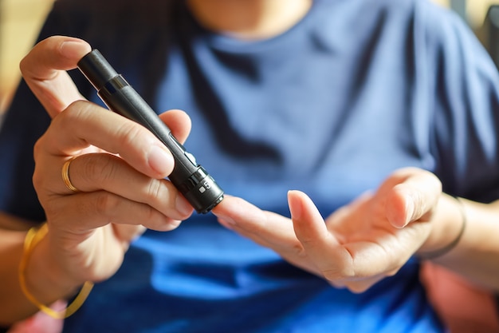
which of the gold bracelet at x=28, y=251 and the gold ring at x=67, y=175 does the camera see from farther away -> the gold bracelet
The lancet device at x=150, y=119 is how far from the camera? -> approx. 32.6 centimeters
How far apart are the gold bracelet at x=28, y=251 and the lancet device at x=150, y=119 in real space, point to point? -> approx. 14.1 centimeters
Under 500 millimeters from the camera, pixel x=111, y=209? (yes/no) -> yes
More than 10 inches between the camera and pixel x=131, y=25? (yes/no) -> yes
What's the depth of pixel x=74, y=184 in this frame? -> approx. 33.5 centimeters
